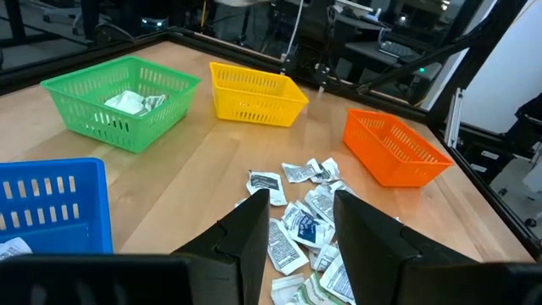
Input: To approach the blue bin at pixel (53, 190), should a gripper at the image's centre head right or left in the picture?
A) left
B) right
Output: A
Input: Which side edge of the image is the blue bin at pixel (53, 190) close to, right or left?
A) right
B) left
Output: B
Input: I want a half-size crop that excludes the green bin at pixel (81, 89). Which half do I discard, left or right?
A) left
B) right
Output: A
